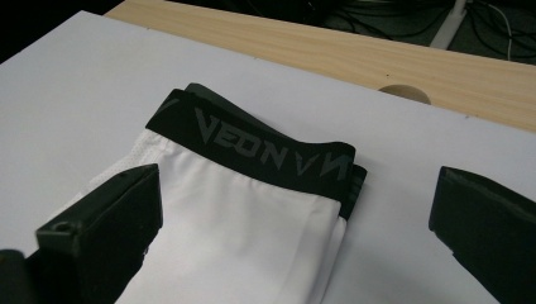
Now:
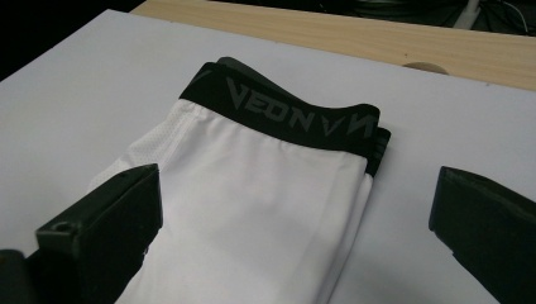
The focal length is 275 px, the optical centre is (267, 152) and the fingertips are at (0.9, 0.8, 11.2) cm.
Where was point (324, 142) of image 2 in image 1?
[296, 182]
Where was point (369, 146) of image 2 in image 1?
[343, 188]
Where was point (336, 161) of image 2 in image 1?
[309, 204]
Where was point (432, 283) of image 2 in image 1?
out of view
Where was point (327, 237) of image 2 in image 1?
[298, 285]
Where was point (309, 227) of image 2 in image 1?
[279, 274]
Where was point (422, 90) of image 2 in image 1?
[401, 121]
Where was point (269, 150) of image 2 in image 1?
[239, 188]
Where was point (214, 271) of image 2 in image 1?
out of view
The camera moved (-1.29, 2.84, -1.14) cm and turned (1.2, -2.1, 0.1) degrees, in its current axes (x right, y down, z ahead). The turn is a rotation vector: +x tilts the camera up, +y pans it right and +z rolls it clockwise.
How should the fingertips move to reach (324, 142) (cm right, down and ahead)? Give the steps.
Same point in image 1: (296, 182)
Lens distortion: small
With the camera's turn undone = (296, 182) rotated by (-1.2, 2.1, -0.1) degrees = (306, 188)
Disparity in y = 188 - 142 = 46 px
Pixels from centre = 188 - 152 = 36 px
Depth = (focal length * move down - pixels from centre * move ahead) / disparity = (275 * 2.84 - 36 * (-1.14)) / 46 = (781 - (-41.04)) / 46 = 822.04 / 46 = 17.9 cm
Right of the camera = (x - centre x) * depth / focal length = (324 - 267) * 17.9 / 275 = 3.7 cm
Down from the camera = (y - centre y) * depth / focal length = (142 - 152) * 17.9 / 275 = -0.7 cm
From the fingertips = (right, down, depth) - fingertips = (3.7, -0.7, 17.9) - (0.9, 0.8, 11.2) = (2.8, -1.5, 6.7) cm
Between the fingers? no
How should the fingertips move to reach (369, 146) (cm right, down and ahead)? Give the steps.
Same point in image 1: (343, 188)
Lens distortion: small
With the camera's turn undone = (343, 188) rotated by (-1.2, 2.1, -0.1) degrees = (354, 194)
Disparity in y = 194 - 146 = 48 px
Pixels from centre = 194 - 152 = 42 px
Depth = (focal length * move down - pixels from centre * move ahead) / disparity = (275 * 2.84 - 42 * (-1.14)) / 48 = (781 - (-47.88)) / 48 = 828.88 / 48 = 17.3 cm
Right of the camera = (x - centre x) * depth / focal length = (369 - 267) * 17.3 / 275 = 6.4 cm
Down from the camera = (y - centre y) * depth / focal length = (146 - 152) * 17.3 / 275 = -0.4 cm
From the fingertips = (right, down, depth) - fingertips = (6.4, -0.4, 17.3) - (0.9, 0.8, 11.2) = (5.5, -1.2, 6.1) cm
Between the fingers? no
